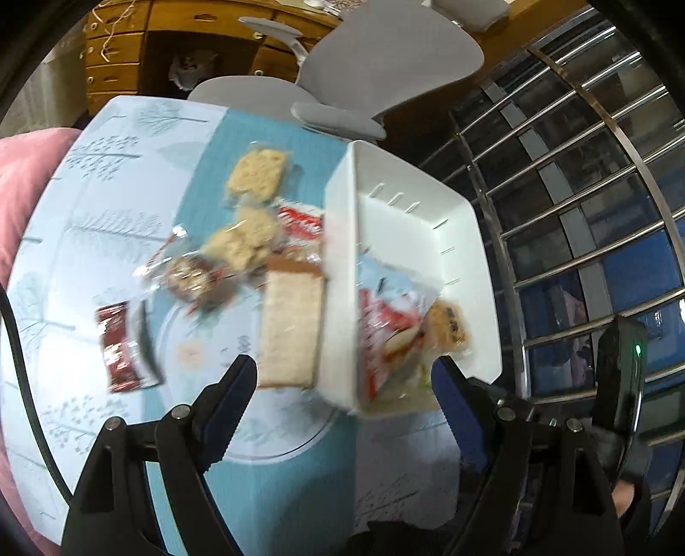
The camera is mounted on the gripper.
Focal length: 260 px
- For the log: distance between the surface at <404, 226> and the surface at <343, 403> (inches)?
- 12.2 in.
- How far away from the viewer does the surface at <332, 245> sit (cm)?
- 28.6 cm.
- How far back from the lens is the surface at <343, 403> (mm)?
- 211 mm.
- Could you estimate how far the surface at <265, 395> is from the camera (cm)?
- 24.6 cm.
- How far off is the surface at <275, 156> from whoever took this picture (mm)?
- 302 mm.
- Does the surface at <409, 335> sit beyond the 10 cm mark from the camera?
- Yes.
